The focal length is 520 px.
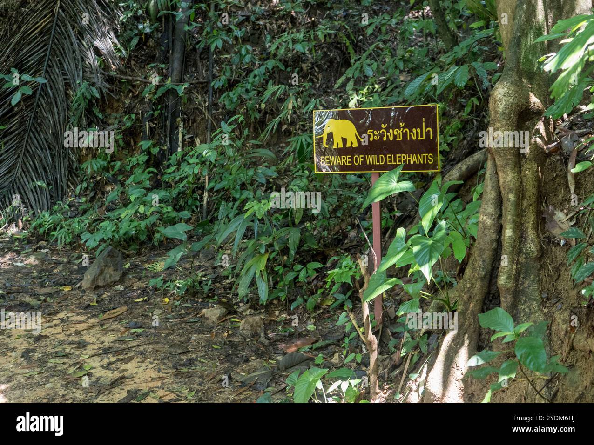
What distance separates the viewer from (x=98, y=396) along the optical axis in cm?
349

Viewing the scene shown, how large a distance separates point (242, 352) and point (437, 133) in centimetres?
217

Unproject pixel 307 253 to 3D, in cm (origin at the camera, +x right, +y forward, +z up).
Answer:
(10, 498, -29)

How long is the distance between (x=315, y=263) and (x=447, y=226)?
1592 mm

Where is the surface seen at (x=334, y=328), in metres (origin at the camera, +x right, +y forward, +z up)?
(0.30, 4.23, -0.85)

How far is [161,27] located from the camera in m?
7.53

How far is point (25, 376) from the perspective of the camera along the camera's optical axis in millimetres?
3778

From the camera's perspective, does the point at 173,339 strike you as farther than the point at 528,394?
Yes

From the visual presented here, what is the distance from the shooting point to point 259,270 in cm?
440

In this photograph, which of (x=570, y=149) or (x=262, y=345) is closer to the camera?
(x=570, y=149)

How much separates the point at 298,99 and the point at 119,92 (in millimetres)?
3073

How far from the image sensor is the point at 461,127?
189 inches

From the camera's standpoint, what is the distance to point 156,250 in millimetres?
6062

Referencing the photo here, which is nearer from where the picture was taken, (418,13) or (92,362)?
(92,362)

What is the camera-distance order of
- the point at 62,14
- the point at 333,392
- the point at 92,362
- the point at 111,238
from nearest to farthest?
1. the point at 333,392
2. the point at 92,362
3. the point at 111,238
4. the point at 62,14

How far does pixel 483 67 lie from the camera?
4.06 metres

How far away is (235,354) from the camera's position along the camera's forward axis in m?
4.03

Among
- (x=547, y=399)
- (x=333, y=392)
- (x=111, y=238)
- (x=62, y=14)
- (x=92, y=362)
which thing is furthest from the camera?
(x=62, y=14)

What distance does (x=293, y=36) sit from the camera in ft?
20.3

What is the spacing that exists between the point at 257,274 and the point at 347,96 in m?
2.69

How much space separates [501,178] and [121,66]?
245 inches

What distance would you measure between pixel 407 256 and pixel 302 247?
94.0 inches

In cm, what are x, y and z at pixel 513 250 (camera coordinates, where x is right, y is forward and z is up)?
(115, 278, -15)
